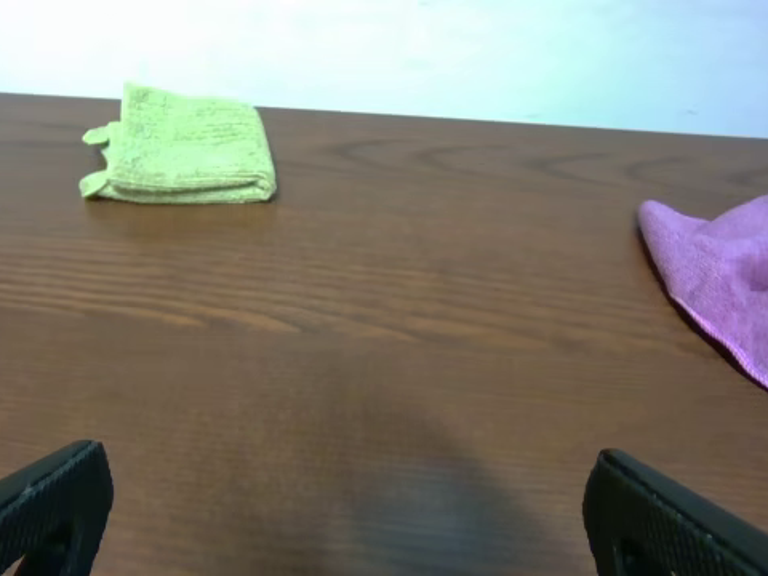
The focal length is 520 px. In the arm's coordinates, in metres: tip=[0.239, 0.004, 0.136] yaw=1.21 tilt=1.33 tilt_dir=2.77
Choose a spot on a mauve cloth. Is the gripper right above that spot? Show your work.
Mauve cloth: at (754, 266)
Where the gripper would land: below the picture
Offset right in the picture: about 0.308 m
Offset up in the picture: about 0.254 m
Picture right, in the arm's axes = (cos(yaw), sin(yaw)) = (cos(1.21), sin(1.21)) = (0.353, 0.936)
Picture up, in the arm's axes = (-sin(yaw), cos(yaw)) = (-0.936, 0.353)
Move = offset right * picture right + offset up * picture up = 0.308 * (0.353, 0.936) + 0.254 * (-0.936, 0.353) = (-0.129, 0.378) m
Target = tip + move = (0.239, 0.004) + (-0.129, 0.378) = (0.110, 0.382) m
Length of the move = sqrt((-0.129)^2 + 0.378^2) = 0.399 m
Lined up (within 0.02 m)? 0.399 >= 0.02, so no
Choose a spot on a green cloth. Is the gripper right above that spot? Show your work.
Green cloth: at (186, 149)
Where the gripper would land: below the picture
Offset right in the picture: about -0.130 m
Offset up in the picture: about 0.355 m
Picture right, in the arm's axes = (cos(yaw), sin(yaw)) = (cos(1.21), sin(1.21)) = (0.353, 0.936)
Picture up, in the arm's axes = (-sin(yaw), cos(yaw)) = (-0.936, 0.353)
Move = offset right * picture right + offset up * picture up = -0.130 * (0.353, 0.936) + 0.355 * (-0.936, 0.353) = (-0.378, 0.004) m
Target = tip + move = (0.239, 0.004) + (-0.378, 0.004) = (-0.139, 0.008) m
Length of the move = sqrt((-0.378)^2 + 0.004^2) = 0.378 m
Lined up (within 0.02 m)? 0.378 >= 0.02, so no
